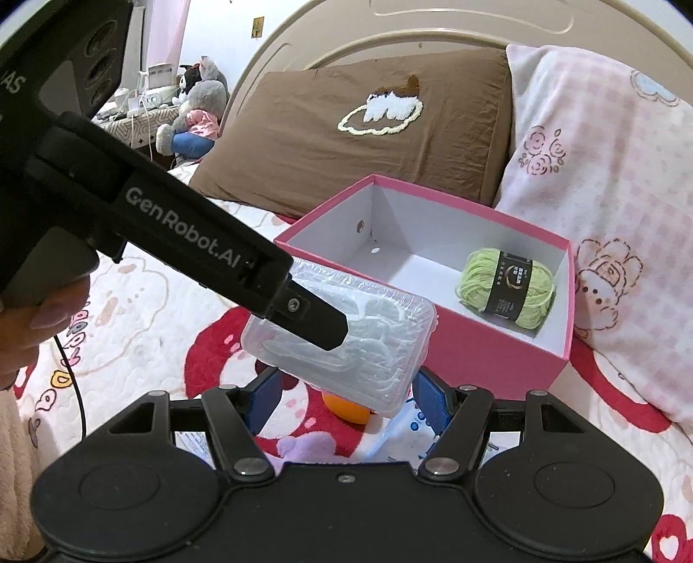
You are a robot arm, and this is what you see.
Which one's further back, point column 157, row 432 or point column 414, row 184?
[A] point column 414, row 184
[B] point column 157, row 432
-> A
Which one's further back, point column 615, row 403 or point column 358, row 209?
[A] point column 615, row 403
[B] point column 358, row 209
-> B
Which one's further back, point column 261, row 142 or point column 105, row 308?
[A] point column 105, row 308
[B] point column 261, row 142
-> B
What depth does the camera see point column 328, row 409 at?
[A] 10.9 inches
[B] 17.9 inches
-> A
